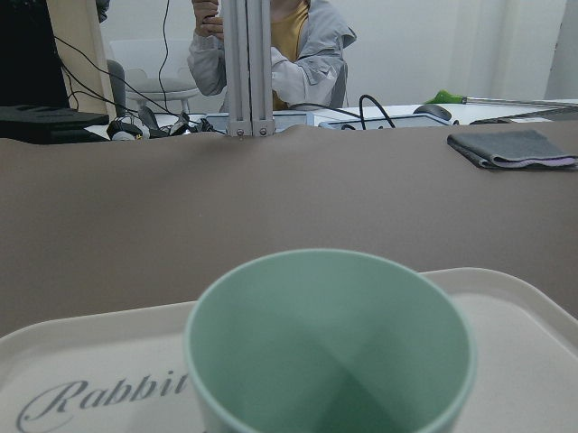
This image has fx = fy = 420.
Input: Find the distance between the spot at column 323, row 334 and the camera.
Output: around 15.1 cm
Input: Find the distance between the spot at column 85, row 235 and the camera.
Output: around 34.3 cm
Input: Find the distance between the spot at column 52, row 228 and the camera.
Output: around 35.5 cm
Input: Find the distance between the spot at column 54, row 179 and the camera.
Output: around 46.2 cm
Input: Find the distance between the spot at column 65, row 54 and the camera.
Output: around 107.3 cm
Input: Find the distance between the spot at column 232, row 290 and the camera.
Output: around 13.2 cm
